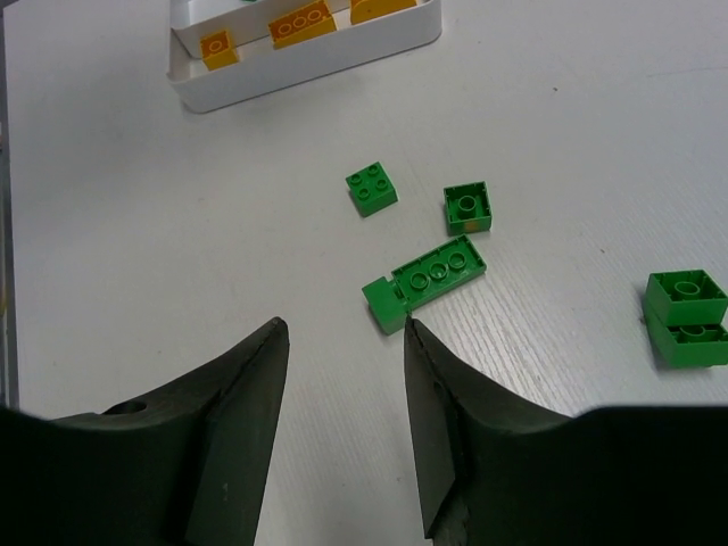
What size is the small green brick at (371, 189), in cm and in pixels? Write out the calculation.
Actual span ≈ 3.6 cm
Edges: (361, 170), (381, 208)
Apparent span = √((381 − 361)² + (208 − 170)²) = 43 px
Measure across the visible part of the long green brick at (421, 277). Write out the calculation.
Actual span ≈ 3.5 cm
Edges: (412, 260), (434, 299)
Apparent span = √((434 − 412)² + (299 − 260)²) = 45 px
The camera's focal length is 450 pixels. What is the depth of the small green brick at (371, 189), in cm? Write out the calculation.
Distance from the camera = focal length × actual span / apparent span = 450 × 3.6 / 43 = 37.7 cm
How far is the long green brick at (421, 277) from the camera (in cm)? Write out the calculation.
Distance from the camera = focal length × actual span / apparent span = 450 × 3.5 / 45 = 35.0 cm
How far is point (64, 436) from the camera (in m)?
0.04
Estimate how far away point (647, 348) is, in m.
0.29
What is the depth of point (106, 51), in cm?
52.7
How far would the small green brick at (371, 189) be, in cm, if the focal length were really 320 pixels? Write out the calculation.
Distance from the camera = focal length × actual span / apparent span = 320 × 3.6 / 43 = 26.8 cm
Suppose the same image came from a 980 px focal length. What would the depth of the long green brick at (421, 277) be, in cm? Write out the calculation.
Distance from the camera = focal length × actual span / apparent span = 980 × 3.5 / 45 = 76.2 cm
